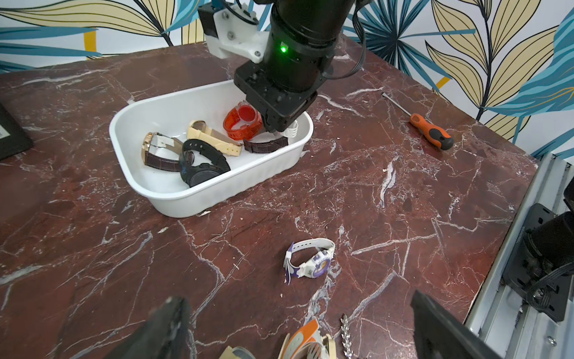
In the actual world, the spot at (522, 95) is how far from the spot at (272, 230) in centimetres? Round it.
65 centimeters
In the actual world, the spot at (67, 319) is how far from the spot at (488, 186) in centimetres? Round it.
63 centimeters
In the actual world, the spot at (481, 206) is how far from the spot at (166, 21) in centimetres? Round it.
73 centimeters
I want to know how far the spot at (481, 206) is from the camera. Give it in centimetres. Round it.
38 centimeters
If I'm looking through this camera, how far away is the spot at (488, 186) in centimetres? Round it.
42 centimeters
